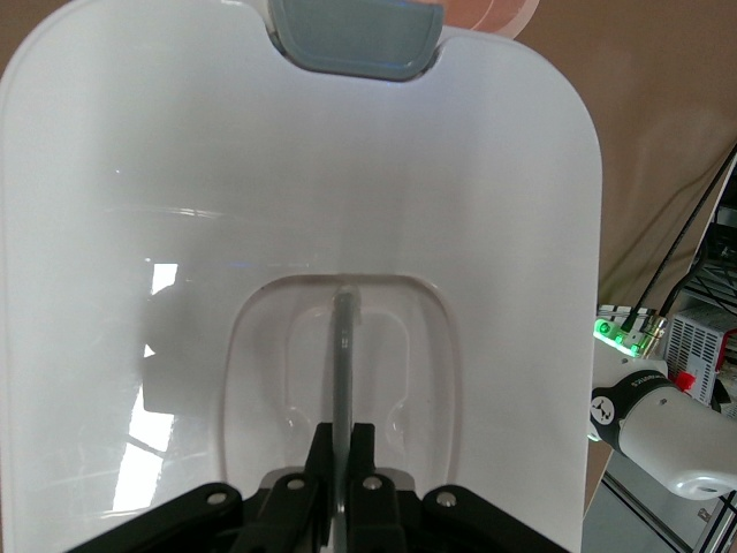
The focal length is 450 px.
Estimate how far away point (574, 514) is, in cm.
19.9
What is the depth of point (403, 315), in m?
0.190
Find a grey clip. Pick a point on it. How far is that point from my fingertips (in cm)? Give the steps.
Where the fingertips would meet: pixel (344, 450), depth: about 16.4 cm
Grey clip: pixel (377, 39), depth: about 16.8 cm
Forward = object depth - fingertip depth = 16.8 - 16.4 = 0.4 cm
Right of the fingertips: about 1.2 cm
Down from the fingertips: about -15.4 cm
Straight-line distance = sqrt(forward^2 + right^2 + down^2) = sqrt(0.4^2 + 1.2^2 + (-15.4)^2) = 15.5 cm
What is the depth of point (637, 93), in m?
0.585
